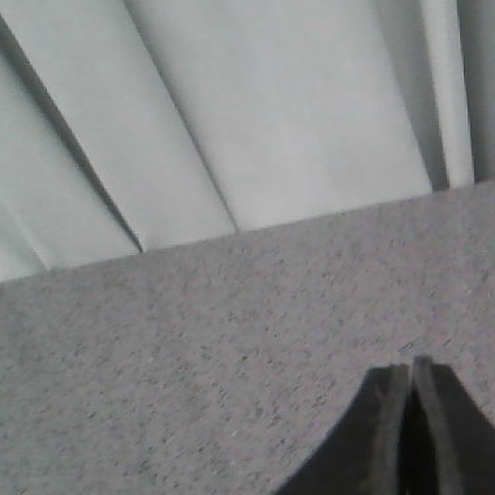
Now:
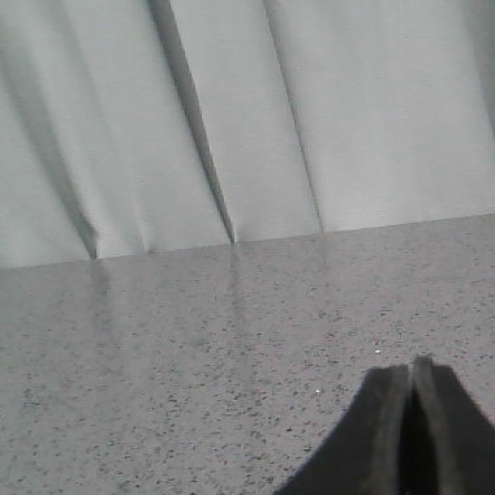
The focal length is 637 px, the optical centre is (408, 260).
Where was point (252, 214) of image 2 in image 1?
[155, 221]
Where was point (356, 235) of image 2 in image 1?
[273, 237]
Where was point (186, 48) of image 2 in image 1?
[41, 70]
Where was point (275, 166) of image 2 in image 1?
[173, 175]
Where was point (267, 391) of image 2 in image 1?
out of view
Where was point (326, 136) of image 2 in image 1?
[225, 136]
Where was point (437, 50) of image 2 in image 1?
[342, 43]
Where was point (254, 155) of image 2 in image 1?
[147, 168]
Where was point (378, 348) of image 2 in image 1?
hidden
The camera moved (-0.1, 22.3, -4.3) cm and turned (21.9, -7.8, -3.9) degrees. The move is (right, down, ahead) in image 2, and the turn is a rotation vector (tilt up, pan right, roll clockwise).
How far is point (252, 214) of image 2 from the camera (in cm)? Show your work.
Match in image 1: (155, 221)
Lens distortion: small
Corrected for the turn = (155, 221) rotated by (-21.9, 7.8, 3.9) degrees = (237, 453)
Disparity in y = 453 - 214 = 239 px
Pixels from centre = 453 - 260 = 193 px
Depth = (focal length * move down - pixels from centre * move ahead) / disparity = (637 * 22.3 - 193 * (-4.3)) / 239 = (14205.1 - (-829.9)) / 239 = 15035 / 239 = 62.9 cm
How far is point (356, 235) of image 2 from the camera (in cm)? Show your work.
Match in image 1: (273, 237)
Lens distortion: small
Corrected for the turn = (273, 237) rotated by (-21.9, 7.8, 3.9) degrees = (351, 481)
Disparity in y = 481 - 235 = 246 px
Pixels from centre = 481 - 260 = 221 px
Depth = (focal length * move down - pixels from centre * move ahead) / disparity = (637 * 22.3 - 221 * (-4.3)) / 246 = (14205.1 - (-950.3)) / 246 = 15155.4 / 246 = 61.6 cm
